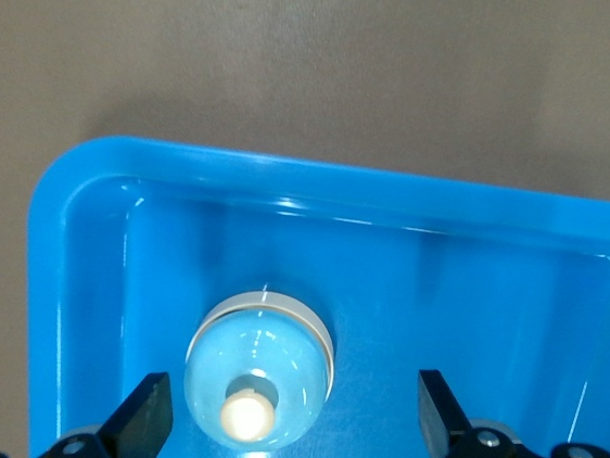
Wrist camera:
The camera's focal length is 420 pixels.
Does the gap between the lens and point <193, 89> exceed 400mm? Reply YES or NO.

NO

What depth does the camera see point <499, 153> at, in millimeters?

174mm

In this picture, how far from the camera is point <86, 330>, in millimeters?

169mm

